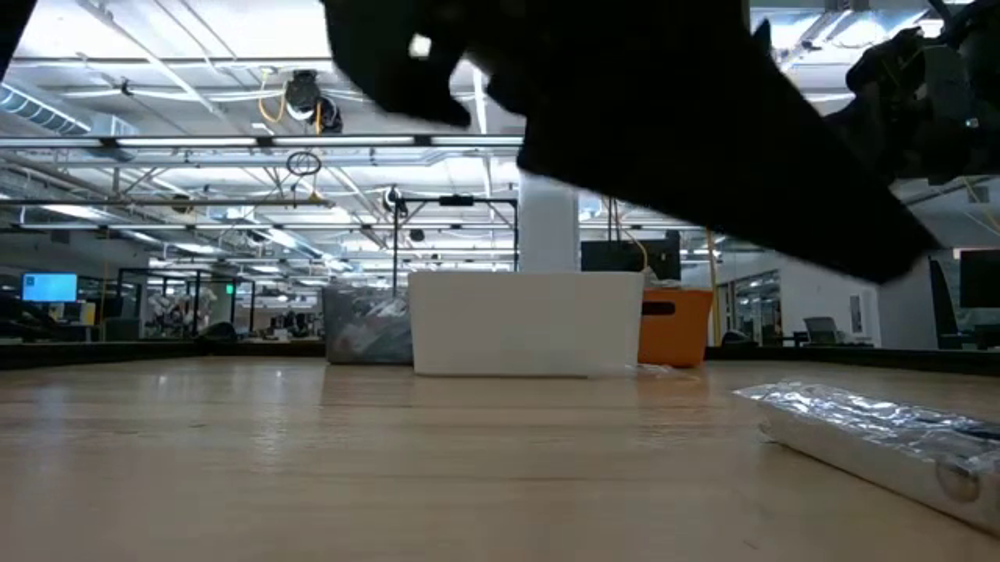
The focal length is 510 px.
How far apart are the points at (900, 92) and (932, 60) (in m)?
0.069
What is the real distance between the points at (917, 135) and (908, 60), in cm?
5.6
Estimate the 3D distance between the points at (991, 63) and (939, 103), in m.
0.132
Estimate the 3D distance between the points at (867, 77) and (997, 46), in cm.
7.9
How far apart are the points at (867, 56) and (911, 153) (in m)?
0.096
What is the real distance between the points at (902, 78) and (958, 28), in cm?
7.8
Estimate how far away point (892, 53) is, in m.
0.393
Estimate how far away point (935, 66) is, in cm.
31.8
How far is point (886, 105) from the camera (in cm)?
36.2
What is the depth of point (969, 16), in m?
0.397
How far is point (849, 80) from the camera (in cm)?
43.9
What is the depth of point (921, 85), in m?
0.322
